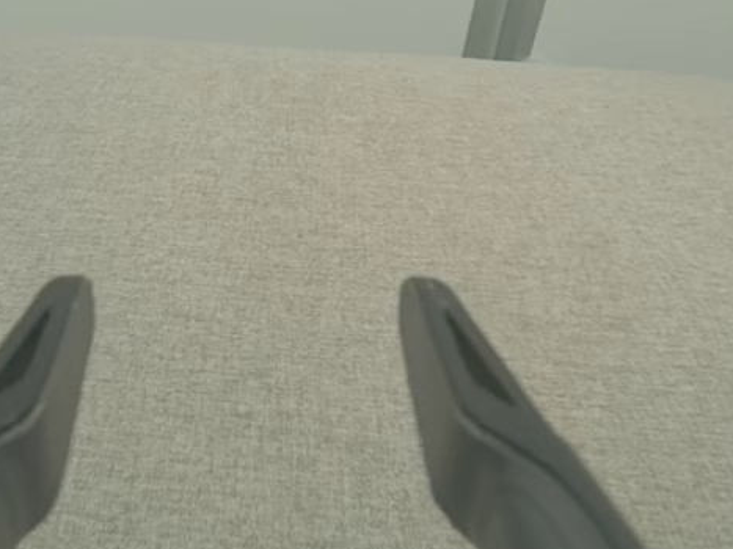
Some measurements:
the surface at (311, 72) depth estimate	41.4 cm.
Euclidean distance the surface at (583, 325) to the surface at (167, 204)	15.2 cm.
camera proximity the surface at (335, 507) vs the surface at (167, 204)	The surface at (335, 507).
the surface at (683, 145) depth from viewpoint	38.1 cm.
